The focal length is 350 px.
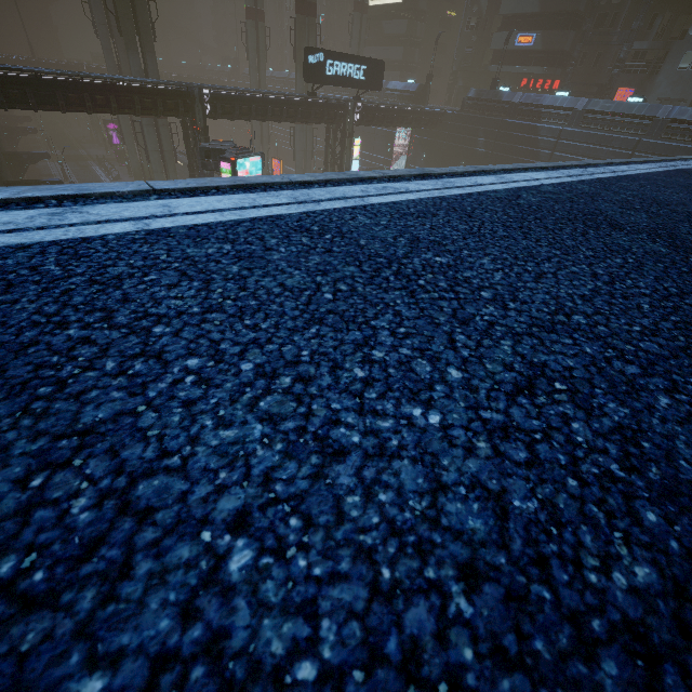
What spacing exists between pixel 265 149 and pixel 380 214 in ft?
177

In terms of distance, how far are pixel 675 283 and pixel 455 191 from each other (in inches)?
87.7

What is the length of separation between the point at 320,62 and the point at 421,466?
32.2 metres

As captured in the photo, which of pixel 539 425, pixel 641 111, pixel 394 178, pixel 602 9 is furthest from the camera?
pixel 602 9

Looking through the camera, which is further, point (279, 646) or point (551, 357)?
point (551, 357)

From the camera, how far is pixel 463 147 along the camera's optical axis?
123ft

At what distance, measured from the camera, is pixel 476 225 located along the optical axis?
2.82 metres

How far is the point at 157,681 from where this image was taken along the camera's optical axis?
0.56m

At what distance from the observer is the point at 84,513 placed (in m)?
0.76

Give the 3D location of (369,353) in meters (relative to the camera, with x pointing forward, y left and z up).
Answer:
(1.31, -0.09, -0.03)

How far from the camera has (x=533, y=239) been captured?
105 inches

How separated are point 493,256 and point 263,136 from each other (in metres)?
54.3

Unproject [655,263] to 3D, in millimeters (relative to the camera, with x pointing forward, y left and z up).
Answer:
(2477, -2217, 592)

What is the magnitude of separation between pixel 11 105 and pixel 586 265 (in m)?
29.3

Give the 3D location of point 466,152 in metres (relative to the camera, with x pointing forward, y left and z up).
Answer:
(37.28, -12.99, 20.80)

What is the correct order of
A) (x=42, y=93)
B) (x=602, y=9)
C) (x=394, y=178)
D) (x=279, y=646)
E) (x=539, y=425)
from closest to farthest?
(x=279, y=646)
(x=539, y=425)
(x=394, y=178)
(x=42, y=93)
(x=602, y=9)

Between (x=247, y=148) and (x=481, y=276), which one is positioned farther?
(x=247, y=148)

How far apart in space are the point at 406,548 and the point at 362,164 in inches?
2200

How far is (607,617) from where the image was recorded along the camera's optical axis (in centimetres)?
69

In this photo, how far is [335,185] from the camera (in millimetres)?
3609

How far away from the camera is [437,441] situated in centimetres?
100

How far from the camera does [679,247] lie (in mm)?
2867

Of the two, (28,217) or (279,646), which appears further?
(28,217)
